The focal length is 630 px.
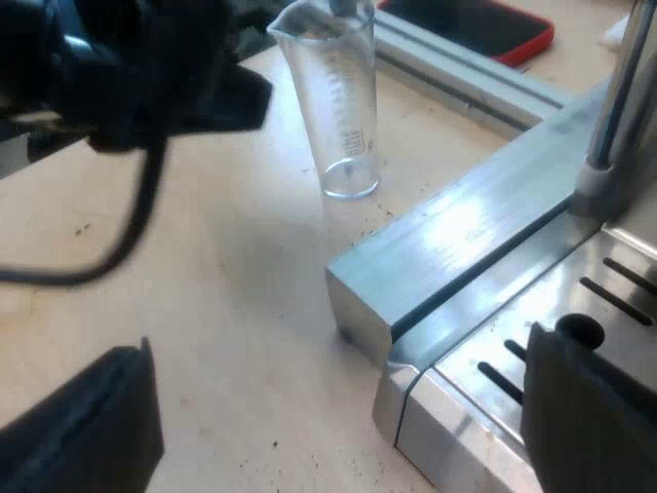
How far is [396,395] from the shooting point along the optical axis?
257mm

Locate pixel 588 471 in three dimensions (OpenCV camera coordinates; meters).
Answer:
(0.035, 0.030, 0.089)

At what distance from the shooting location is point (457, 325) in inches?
10.48

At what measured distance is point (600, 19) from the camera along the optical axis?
1.668 ft

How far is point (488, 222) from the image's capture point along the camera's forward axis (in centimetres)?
30.7

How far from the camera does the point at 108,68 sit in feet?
0.666

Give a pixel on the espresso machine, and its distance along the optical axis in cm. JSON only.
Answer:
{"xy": [617, 299], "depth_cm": 26.1}

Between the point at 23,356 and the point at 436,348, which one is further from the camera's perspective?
the point at 23,356

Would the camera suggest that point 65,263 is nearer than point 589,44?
Yes

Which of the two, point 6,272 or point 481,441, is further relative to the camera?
point 6,272

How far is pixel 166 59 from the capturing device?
21.9 centimetres

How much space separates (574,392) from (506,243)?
212 mm

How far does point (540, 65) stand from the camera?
18.79 inches

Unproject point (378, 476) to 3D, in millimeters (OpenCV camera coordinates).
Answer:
(18, 98, 282)

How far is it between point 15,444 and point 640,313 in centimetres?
24.3

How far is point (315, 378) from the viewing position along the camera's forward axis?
12.59 inches

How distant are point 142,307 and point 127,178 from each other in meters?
0.126

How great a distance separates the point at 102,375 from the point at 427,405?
0.573 ft
